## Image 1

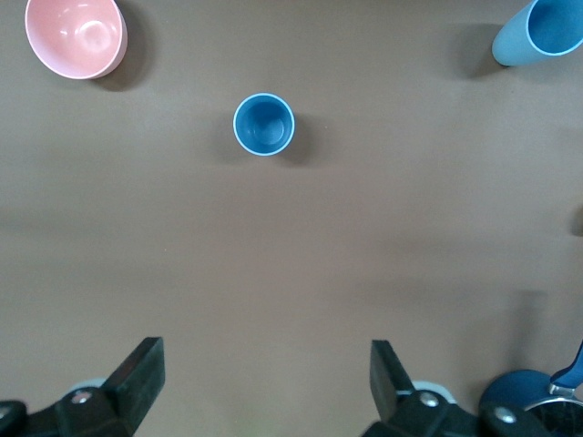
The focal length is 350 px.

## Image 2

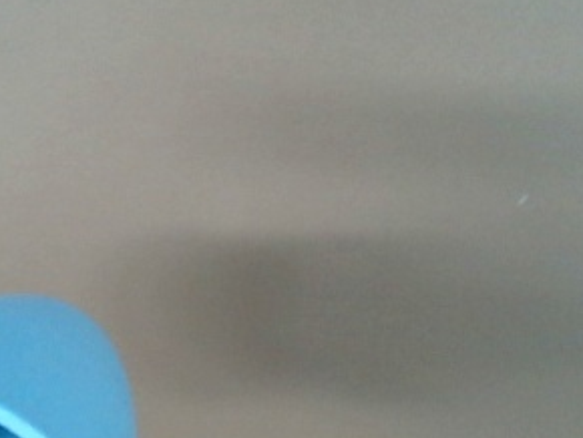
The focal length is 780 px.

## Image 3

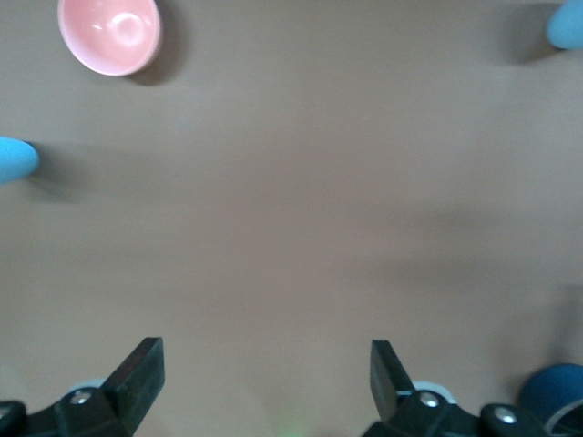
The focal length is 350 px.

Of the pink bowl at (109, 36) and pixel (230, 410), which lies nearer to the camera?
Pretty sure it's the pink bowl at (109, 36).
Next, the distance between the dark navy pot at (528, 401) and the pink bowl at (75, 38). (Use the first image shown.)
Estimated: 35.4 inches.
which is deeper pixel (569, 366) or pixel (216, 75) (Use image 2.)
Pixel (569, 366) is deeper.
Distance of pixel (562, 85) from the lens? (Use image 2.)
14.1 inches, roughly.
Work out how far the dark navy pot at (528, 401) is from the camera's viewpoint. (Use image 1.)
The dark navy pot at (528, 401) sits about 21.8 inches away.
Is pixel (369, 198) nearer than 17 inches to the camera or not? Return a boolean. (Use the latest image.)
False
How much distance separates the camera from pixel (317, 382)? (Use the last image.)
Approximately 25.8 inches.
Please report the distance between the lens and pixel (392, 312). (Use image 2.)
Estimated at 14.9 inches.
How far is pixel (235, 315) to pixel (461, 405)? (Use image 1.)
Close to 17.6 inches.
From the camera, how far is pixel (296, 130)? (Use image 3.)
21.4 inches, roughly.
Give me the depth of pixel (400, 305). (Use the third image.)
Somewhere near 23.9 inches.
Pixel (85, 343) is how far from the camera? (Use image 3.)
That's 26.2 inches.
